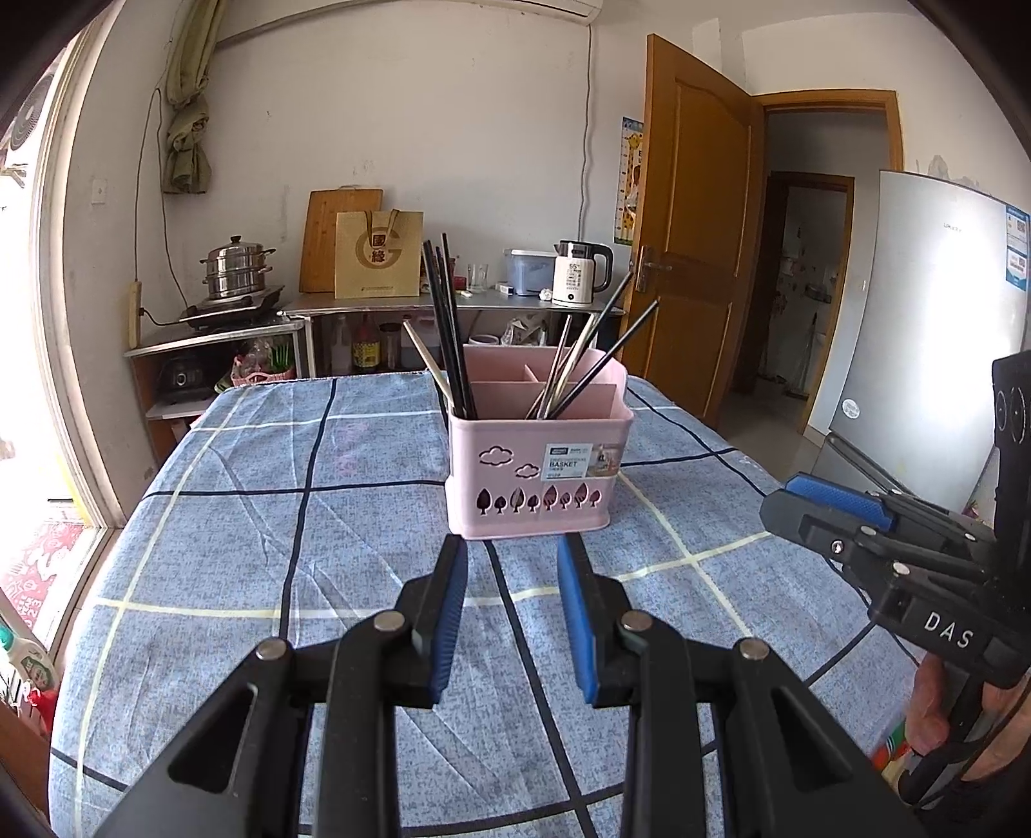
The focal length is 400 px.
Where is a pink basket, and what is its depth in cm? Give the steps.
Position in the image: (520, 478)
Edge pixels: (450, 439), (623, 449)
Apparent span = sqrt((623 - 450)^2 + (449 - 439)^2) = 173 px
True span ≈ 14.1 cm
Depth = focal length * true span / apparent span = 400 * 14.1 / 173 = 32.6 cm
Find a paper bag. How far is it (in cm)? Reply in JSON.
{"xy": [377, 245], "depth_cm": 121.2}
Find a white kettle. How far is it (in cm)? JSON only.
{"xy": [574, 286], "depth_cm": 130.4}
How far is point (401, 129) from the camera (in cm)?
121.6
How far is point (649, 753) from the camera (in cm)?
4.5
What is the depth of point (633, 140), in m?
1.457
